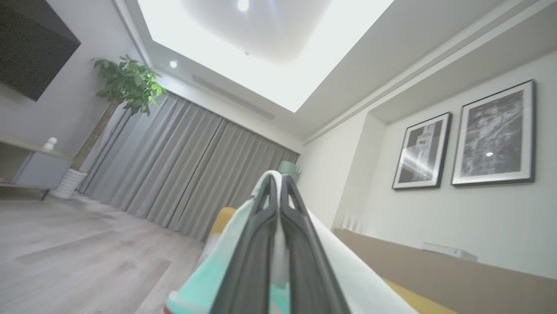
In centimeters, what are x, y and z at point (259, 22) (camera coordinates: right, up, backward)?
(-19.0, 147.0, -214.5)

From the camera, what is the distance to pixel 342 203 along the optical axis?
79.06 inches

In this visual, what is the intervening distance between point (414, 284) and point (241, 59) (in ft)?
9.386

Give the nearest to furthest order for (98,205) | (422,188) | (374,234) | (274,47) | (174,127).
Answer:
(422,188) < (374,234) < (274,47) < (98,205) < (174,127)

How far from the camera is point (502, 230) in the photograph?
3.240ft

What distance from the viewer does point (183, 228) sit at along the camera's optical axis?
335.6 cm

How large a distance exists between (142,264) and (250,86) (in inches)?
102.53

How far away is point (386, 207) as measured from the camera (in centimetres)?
179.4

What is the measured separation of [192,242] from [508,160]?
3386mm

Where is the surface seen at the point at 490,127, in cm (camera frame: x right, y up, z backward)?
(130.6, 23.5, -124.9)

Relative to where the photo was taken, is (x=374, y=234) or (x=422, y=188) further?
(x=374, y=234)

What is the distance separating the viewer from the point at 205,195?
352.2cm

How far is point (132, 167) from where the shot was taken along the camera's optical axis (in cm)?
325.9

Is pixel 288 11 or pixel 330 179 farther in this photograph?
pixel 330 179

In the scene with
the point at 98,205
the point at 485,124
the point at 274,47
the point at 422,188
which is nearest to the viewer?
the point at 485,124

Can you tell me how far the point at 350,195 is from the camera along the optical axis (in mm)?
2043

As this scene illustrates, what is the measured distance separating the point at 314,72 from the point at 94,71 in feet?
8.504

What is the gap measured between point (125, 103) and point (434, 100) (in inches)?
156.64

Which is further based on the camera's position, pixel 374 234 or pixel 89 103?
pixel 89 103

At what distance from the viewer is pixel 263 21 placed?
2116 millimetres

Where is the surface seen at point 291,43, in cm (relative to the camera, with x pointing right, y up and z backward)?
(14.0, 130.0, -224.1)

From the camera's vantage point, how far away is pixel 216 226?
289.9cm

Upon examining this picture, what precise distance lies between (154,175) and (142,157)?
1.104ft
